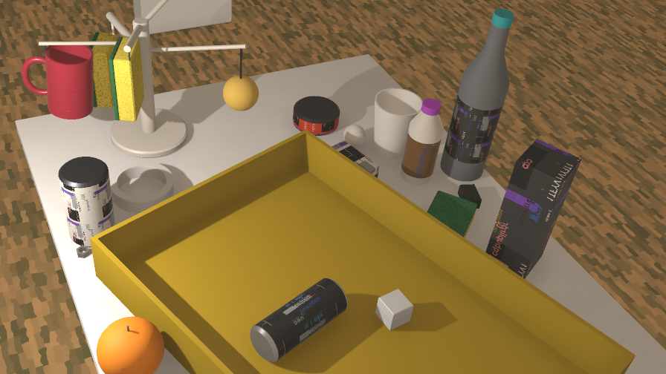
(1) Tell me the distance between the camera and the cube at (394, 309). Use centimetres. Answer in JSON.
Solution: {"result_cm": 98.1}
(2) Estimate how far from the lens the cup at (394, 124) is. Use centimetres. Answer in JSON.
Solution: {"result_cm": 123.3}
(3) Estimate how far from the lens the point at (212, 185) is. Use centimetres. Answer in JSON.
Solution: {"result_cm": 109.3}
